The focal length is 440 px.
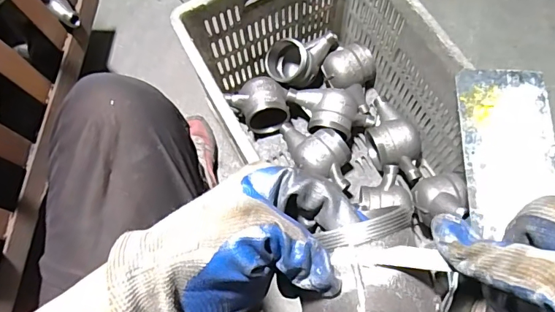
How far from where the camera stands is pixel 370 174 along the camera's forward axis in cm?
79.3

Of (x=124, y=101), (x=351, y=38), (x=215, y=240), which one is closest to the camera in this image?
(x=215, y=240)

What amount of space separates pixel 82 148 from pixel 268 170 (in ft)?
0.59

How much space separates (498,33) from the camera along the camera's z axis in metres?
0.87

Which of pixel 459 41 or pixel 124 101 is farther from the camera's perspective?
pixel 459 41

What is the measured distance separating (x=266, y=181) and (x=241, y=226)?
0.129 ft

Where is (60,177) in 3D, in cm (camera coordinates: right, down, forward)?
(-17.5, 1.7, 36.5)

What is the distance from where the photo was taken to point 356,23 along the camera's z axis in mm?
775

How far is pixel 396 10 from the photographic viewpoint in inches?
25.19

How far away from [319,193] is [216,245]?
6.5cm

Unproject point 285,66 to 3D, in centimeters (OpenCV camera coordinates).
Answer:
(1.6, -17.0, 82.8)

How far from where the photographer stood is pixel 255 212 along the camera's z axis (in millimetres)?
223

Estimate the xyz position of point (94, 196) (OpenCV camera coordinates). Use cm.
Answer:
(-14.2, 3.1, 34.8)

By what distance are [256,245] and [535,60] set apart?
2.831 feet

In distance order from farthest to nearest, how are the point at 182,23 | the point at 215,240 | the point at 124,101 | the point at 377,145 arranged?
the point at 377,145 > the point at 182,23 > the point at 124,101 > the point at 215,240

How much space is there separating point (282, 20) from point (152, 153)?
0.45 m

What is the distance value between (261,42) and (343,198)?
1.834ft

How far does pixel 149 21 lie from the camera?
918 millimetres

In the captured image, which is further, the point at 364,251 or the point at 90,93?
the point at 90,93

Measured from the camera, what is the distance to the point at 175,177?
0.38 metres

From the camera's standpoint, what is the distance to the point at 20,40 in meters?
0.63

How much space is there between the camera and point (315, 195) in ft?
0.82

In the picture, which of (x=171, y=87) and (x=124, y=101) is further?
(x=171, y=87)
